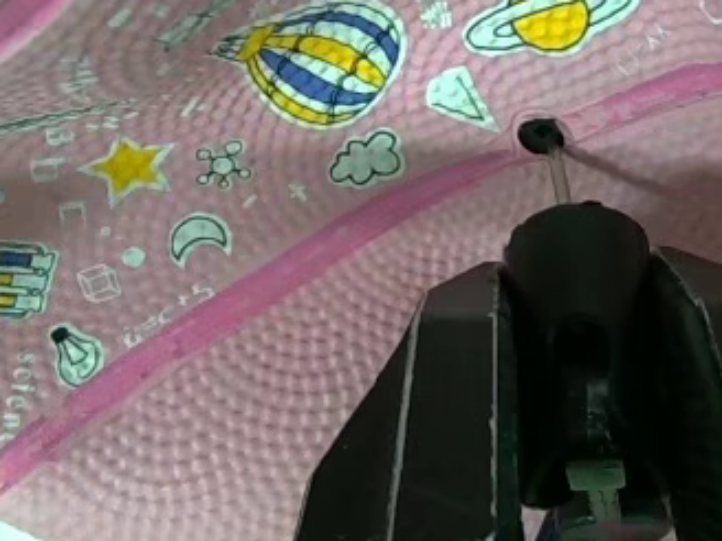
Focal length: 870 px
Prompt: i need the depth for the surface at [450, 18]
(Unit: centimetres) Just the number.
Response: 10.5

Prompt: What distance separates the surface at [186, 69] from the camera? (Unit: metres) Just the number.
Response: 0.108

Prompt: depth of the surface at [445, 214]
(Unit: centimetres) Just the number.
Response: 11.7

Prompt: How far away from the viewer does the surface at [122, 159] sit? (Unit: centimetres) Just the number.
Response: 11.8

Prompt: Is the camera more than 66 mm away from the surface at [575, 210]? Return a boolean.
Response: True

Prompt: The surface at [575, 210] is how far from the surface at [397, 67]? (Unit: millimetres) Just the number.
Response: 31

